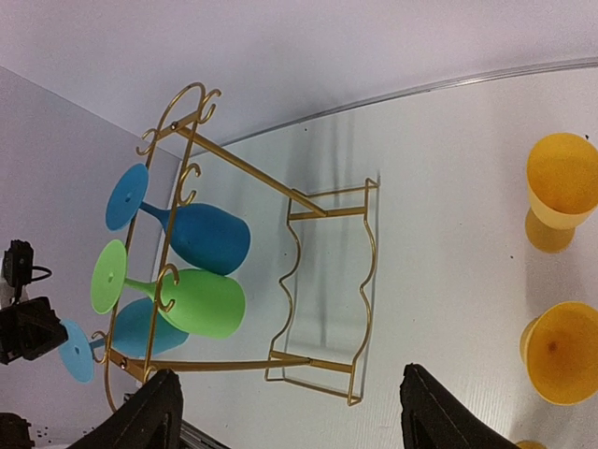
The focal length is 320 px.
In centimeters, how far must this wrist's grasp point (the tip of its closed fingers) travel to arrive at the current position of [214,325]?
28.0

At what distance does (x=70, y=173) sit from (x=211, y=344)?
0.566 m

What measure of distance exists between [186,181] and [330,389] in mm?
694

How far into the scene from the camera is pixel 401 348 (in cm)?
41.6

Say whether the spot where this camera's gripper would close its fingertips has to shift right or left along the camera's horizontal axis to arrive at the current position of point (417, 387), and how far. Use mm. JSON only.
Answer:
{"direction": "right", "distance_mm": 37}

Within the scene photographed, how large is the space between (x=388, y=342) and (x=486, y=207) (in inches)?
9.47

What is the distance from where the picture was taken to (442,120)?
1.568 ft

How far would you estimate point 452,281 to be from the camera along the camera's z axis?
40.2cm

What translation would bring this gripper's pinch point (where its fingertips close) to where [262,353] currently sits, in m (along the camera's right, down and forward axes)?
(-0.055, 0.183, 0.465)

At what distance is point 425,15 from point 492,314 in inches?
17.25

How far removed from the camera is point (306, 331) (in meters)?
0.519

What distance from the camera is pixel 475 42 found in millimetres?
406

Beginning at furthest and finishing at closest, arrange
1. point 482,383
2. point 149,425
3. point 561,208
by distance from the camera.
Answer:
point 482,383, point 561,208, point 149,425

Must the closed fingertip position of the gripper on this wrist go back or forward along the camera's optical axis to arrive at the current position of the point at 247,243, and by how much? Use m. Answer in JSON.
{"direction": "forward", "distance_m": 0.313}

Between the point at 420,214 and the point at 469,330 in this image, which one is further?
the point at 420,214

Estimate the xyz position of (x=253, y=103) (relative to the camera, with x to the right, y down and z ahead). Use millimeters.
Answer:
(-86, -268, 673)

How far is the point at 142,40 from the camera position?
1.626 ft

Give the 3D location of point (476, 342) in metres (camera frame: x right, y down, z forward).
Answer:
(0.242, 0.154, 0.355)

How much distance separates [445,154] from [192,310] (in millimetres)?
425

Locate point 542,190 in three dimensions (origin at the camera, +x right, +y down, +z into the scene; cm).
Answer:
(27.0, -3.7, 27.3)

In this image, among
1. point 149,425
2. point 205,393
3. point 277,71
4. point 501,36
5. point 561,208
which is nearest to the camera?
point 149,425

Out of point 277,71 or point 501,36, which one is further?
point 277,71

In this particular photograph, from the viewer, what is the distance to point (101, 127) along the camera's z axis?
764 millimetres

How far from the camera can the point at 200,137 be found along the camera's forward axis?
0.312 m

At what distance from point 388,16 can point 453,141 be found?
8.73 inches

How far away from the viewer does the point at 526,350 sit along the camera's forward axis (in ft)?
0.654

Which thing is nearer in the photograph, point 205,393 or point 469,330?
point 469,330
